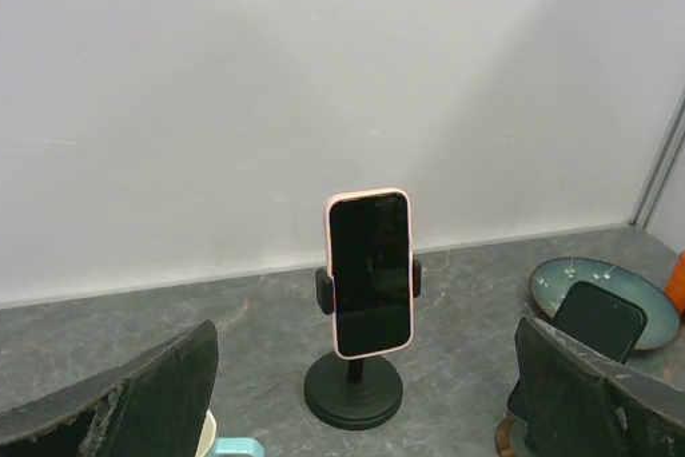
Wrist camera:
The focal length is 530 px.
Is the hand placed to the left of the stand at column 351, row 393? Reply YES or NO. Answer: NO.
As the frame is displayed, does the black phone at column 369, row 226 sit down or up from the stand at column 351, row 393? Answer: Up.
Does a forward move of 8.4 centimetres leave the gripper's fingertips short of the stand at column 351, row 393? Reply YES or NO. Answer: YES.
